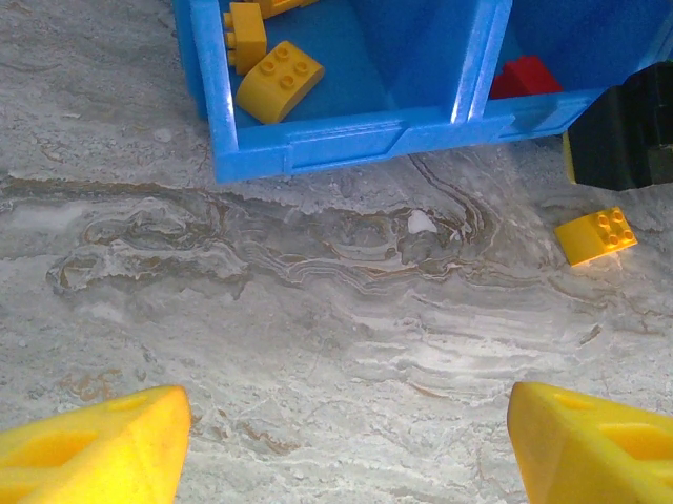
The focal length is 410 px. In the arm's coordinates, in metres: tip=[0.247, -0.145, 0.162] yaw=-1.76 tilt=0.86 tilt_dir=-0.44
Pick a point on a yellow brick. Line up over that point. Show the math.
Yellow brick: pixel (284, 78)
Going straight down, the gripper lands at: (274, 411)
Gap right in the image ~ -0.009 m, after correcting for the viewing angle (in raw pixels, the point is right of the landing spot)
Gap up in the image ~ 0.204 m
Image right, in the arm's axes = (cos(yaw), sin(yaw)) = (cos(-1.76), sin(-1.76)) = (-0.188, -0.982)
Image up, in the arm's axes = (-sin(yaw), cos(yaw)) = (0.982, -0.188)
Move = gap right * image right + gap up * image up = -0.009 * (-0.188, -0.982) + 0.204 * (0.982, -0.188) = (0.202, -0.030) m
Goal = tip + move = (0.247, -0.145) + (0.202, -0.030) = (0.449, -0.175) m
Length of the move = sqrt(0.202**2 + (-0.030)**2) = 0.204 m
Lined up already (within 0.02 m)? 0.204 >= 0.02, so no
